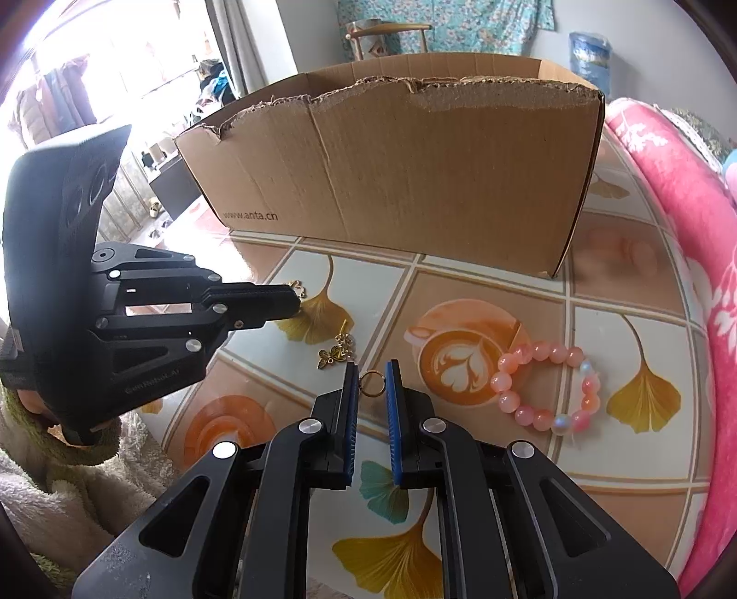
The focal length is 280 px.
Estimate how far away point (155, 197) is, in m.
1.631
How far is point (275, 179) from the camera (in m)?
0.169
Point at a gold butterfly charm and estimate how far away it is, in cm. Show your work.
Pixel: (336, 354)
Endpoints: (318, 360), (346, 350)
Size in pixels = sqrt((346 - 318)^2 + (360 - 350)^2) = 30 px
Real size: about 1.6 cm
Distance from the camera = focal length * real size / size in pixels = 280 * 1.6 / 30 = 14.9 cm
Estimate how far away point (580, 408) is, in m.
0.098
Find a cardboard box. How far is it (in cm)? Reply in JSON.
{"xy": [461, 156], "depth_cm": 11.1}
